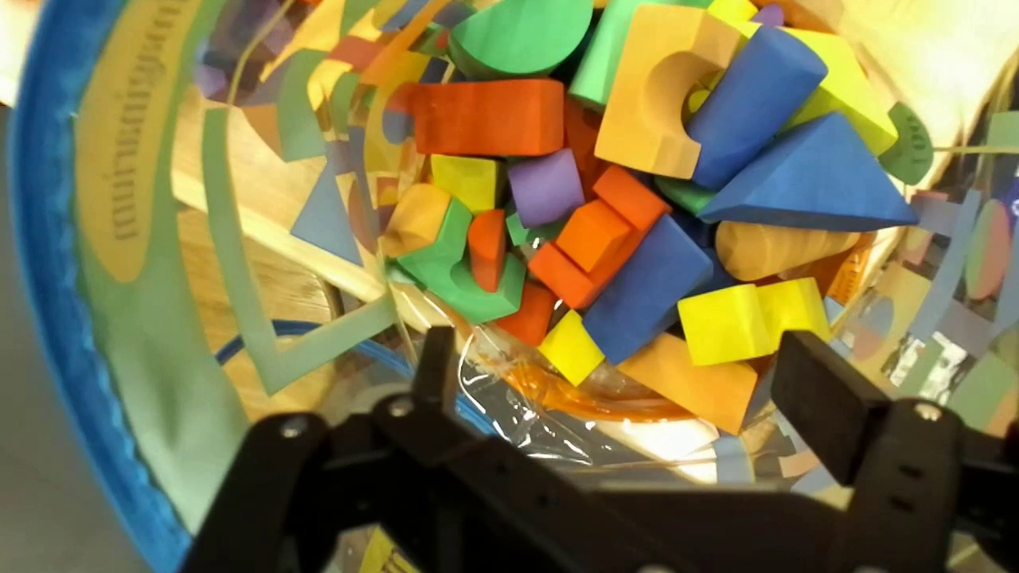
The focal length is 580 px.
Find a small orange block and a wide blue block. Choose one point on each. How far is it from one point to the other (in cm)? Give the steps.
Small orange block: at (486, 231), depth ≈ 34.0 cm
Wide blue block: at (631, 313), depth ≈ 34.1 cm
Gap in the image plane ≈ 9.7 cm
Depth gap = 34.1 - 34.0 = 0.1 cm
Straight-line distance = √(gap in the image plane² + depth gap²) = √(9.7² + 0.1²) = 9.7 cm
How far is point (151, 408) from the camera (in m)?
0.18
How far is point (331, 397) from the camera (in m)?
0.26
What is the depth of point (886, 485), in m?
0.09
